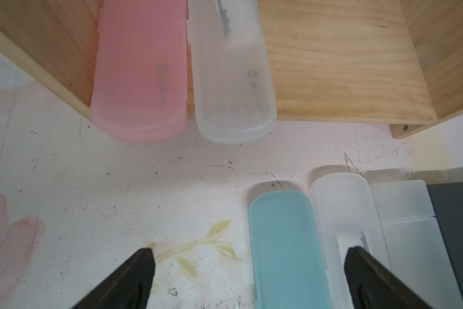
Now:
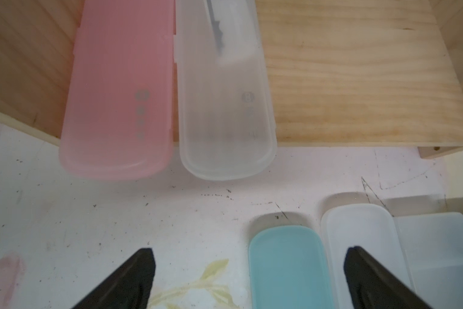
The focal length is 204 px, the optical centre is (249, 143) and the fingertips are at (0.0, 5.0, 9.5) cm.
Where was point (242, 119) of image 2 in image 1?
[247, 91]
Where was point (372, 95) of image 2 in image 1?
[353, 79]
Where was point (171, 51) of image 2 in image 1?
[185, 33]
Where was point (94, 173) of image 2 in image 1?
[122, 133]
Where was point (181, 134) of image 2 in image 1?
[196, 102]
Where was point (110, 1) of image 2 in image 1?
out of view
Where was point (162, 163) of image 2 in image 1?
[179, 127]
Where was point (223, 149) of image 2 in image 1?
[232, 116]
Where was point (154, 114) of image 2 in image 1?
[172, 85]
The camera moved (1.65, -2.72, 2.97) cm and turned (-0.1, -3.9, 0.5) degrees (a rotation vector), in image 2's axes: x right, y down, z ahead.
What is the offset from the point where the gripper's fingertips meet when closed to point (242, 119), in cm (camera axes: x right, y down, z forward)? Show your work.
Same point in image 1: (247, 91)
Lens distortion: small, but non-square pixels can throw off triangulation
Depth ≈ 15.9 cm
Right of the camera = (x − centre x) × depth ÷ focal length = (242 − 249) × 15.9 ÷ 204 = -0.5 cm
Down from the camera = (y − centre y) × depth ÷ focal length = (119 − 143) × 15.9 ÷ 204 = -1.9 cm
From the fingertips = (right, down, depth) − fingertips = (-0.5, -1.9, 15.9) − (0.0, 5.0, 9.5) = (-0.5, -6.9, 6.4) cm
Would the fingertips close on that exact spot? no
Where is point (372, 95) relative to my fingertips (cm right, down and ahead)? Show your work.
Same point in image 1: (353, 79)
Lens distortion: small, but non-square pixels can throw off triangulation
Depth ≈ 20.0 cm
Right of the camera ≈ 12.1 cm
Down from the camera ≈ -4.4 cm
From the fingertips = (right, down, depth) − fingertips = (12.1, -4.4, 20.0) − (0.0, 5.0, 9.5) = (12.1, -9.4, 10.5) cm
Would the fingertips close on that exact spot? no
